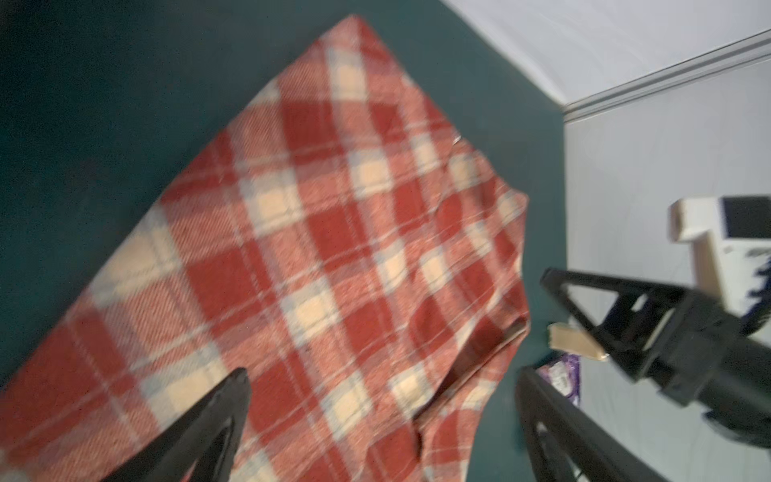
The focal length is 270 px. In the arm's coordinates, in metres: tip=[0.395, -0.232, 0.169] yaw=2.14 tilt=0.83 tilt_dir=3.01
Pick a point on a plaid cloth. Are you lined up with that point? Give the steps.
Plaid cloth: pixel (319, 262)
Where the gripper would land, going straight down: (275, 326)
Offset right in the picture: about 0.034 m
Offset up in the picture: about 0.047 m
Picture right, in the arm's axes = (cos(yaw), sin(yaw)) = (cos(2.14), sin(2.14)) = (-0.539, 0.842)
Picture up, in the arm's axes = (-sin(yaw), cos(yaw)) = (-0.842, -0.539)
Move = offset right * picture right + offset up * picture up = 0.034 * (-0.539, 0.842) + 0.047 * (-0.842, -0.539) = (-0.058, 0.003) m
Goal = tip + move = (0.395, -0.232) + (-0.058, 0.003) = (0.337, -0.229) m
Distance to move = sqrt((-0.058)^2 + 0.003^2) = 0.058 m
Lined up (within 0.02 m)? 0.058 >= 0.02, so no
